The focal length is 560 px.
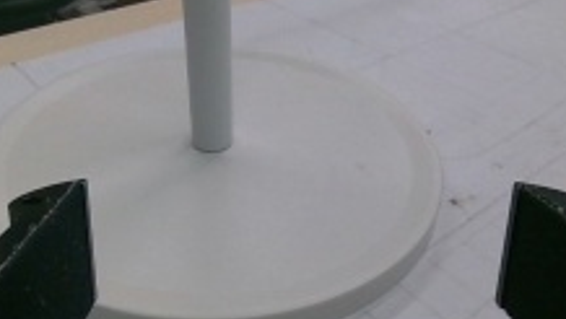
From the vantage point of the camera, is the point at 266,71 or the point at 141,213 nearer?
the point at 141,213

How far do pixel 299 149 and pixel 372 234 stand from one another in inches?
2.44

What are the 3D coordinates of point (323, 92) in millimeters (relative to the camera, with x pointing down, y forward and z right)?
(-37, 311, 21)

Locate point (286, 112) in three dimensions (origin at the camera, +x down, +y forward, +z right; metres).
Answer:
(-0.023, 0.288, 0.001)

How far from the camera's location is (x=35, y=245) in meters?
0.076

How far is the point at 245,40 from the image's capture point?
1.290 feet

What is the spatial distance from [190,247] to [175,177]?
43mm

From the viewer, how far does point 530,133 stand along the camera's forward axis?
0.313 meters

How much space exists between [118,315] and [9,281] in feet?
0.370

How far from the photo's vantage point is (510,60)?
1.303 feet

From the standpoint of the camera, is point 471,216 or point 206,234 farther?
point 471,216

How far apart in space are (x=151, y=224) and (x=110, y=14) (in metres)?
0.265

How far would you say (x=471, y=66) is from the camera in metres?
0.384

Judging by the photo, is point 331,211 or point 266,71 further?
point 266,71

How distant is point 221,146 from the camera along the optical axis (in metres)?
0.253

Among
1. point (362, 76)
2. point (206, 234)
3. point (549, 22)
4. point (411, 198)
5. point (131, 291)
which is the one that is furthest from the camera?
point (549, 22)

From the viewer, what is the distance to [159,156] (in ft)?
0.808

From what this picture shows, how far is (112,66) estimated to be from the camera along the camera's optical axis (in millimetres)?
318

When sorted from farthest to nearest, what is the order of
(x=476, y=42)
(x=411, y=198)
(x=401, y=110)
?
(x=476, y=42) > (x=401, y=110) > (x=411, y=198)

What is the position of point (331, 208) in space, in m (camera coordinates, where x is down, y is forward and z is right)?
(0.020, 0.227, 0.019)

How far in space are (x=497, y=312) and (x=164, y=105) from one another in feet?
0.587

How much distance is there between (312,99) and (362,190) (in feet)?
0.262

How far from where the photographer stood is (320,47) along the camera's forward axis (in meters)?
0.390
